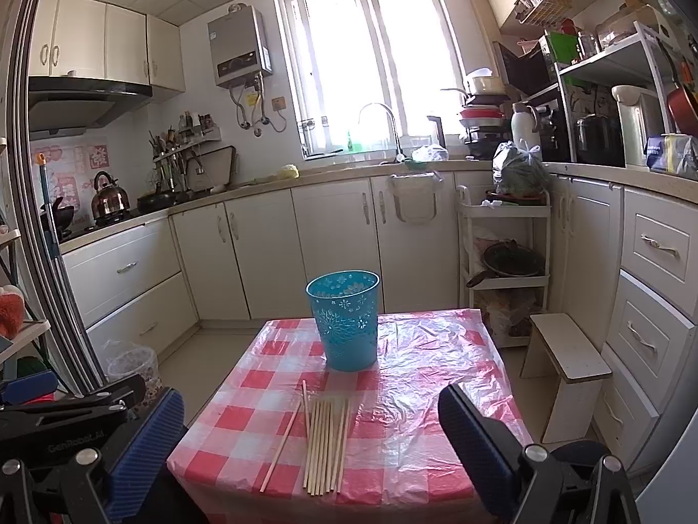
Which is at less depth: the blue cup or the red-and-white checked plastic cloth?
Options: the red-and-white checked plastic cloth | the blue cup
the red-and-white checked plastic cloth
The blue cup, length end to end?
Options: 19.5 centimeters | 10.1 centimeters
19.5 centimeters
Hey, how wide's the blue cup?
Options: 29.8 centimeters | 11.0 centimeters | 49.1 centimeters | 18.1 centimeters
11.0 centimeters
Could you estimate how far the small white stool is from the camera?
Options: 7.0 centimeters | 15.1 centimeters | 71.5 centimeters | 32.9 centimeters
71.5 centimeters
